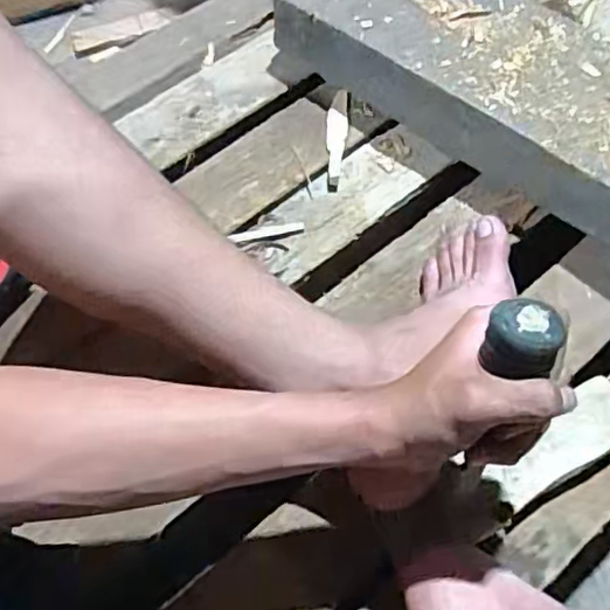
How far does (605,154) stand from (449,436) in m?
0.29

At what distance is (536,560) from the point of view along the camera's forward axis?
500 millimetres

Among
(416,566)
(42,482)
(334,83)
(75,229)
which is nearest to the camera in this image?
(42,482)

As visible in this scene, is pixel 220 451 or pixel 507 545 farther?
pixel 507 545

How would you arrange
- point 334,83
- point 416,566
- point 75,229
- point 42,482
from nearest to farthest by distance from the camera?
point 42,482 → point 75,229 → point 416,566 → point 334,83

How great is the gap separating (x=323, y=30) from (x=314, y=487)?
381 millimetres

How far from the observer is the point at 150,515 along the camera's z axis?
1.692ft

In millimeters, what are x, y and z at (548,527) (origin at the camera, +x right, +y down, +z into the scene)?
(169, 149, 504)

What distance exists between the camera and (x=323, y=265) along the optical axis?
0.59 metres

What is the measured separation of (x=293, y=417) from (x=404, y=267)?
0.802ft

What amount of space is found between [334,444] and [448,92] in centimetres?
31.3

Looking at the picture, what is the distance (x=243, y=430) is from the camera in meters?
0.38

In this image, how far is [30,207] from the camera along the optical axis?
38.4 cm

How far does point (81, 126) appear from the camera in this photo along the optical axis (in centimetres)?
38.9

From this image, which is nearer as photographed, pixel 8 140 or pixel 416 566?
pixel 8 140

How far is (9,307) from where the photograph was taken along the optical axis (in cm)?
58.6

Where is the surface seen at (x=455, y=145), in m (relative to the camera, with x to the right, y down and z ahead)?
(0.132, -0.143, 0.598)

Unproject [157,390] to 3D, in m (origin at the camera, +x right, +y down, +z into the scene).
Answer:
(-0.077, 0.042, 0.379)

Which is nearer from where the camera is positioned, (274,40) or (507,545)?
(507,545)

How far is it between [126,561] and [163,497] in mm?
161

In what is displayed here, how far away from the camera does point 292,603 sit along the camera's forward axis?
1.647 ft

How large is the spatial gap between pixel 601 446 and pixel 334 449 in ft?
0.74

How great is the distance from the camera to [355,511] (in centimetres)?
51.2
